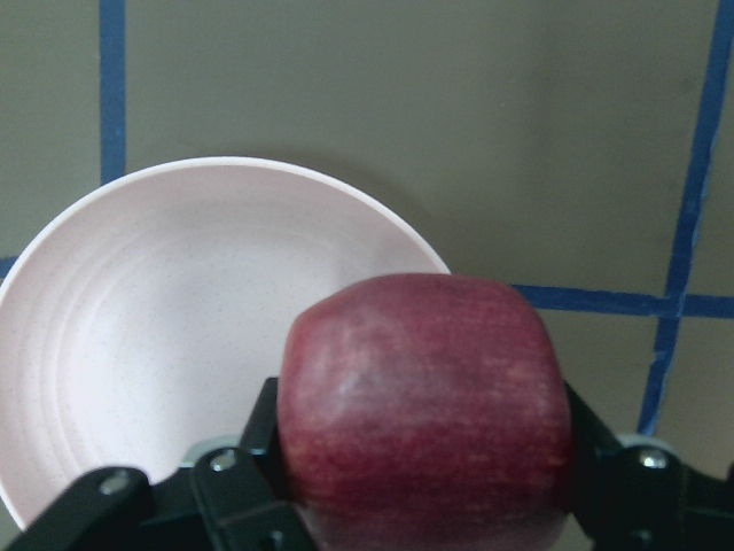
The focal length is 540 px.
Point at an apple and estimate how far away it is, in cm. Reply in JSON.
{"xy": [424, 418], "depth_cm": 12.0}
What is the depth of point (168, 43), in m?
0.209
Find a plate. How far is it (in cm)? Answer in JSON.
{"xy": [149, 307], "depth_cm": 22.2}
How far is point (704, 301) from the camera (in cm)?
23.6
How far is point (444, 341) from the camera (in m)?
0.127
